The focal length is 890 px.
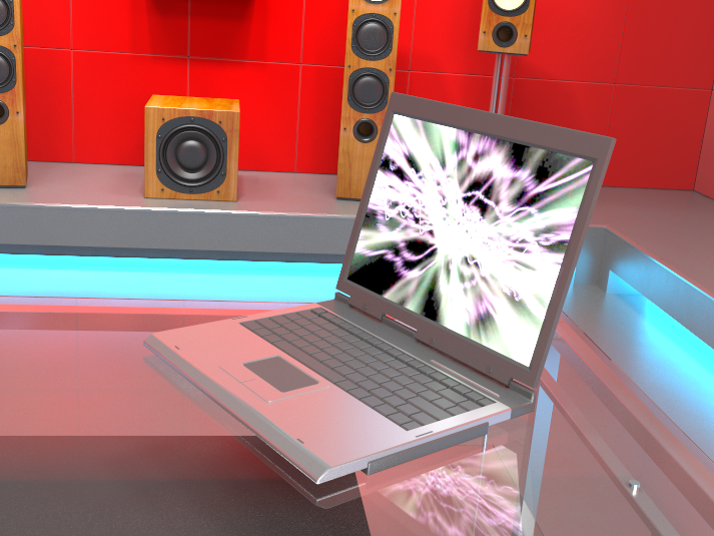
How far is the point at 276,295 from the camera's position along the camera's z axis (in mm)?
3260

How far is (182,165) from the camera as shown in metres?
3.46

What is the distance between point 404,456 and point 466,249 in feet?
0.92

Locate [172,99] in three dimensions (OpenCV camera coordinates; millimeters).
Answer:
(-747, -682, 3590)

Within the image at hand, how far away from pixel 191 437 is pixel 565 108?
3707mm

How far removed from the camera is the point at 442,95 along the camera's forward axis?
4.13 metres

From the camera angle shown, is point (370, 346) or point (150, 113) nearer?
point (370, 346)

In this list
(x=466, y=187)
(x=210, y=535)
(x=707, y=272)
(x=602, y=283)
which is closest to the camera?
(x=210, y=535)

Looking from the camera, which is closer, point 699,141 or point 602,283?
point 602,283

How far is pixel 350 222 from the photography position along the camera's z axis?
3.43 metres

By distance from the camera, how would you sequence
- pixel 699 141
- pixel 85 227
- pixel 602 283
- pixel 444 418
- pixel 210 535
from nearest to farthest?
1. pixel 210 535
2. pixel 444 418
3. pixel 85 227
4. pixel 602 283
5. pixel 699 141

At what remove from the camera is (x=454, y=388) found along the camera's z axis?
0.92 m

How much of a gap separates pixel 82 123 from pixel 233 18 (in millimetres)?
820

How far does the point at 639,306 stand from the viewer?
3.44 meters

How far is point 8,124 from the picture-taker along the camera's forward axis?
3389mm

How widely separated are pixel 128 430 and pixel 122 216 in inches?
102

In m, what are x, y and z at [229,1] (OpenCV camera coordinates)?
(-0.56, -1.17, 3.87)

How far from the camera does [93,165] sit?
3.98 metres

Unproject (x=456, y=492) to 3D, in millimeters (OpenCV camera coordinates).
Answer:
(85, 192, 764)

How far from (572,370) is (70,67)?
3.36 m

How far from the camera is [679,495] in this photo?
30.9 inches

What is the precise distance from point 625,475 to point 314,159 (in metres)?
3.43

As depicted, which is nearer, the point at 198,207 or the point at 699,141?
the point at 198,207
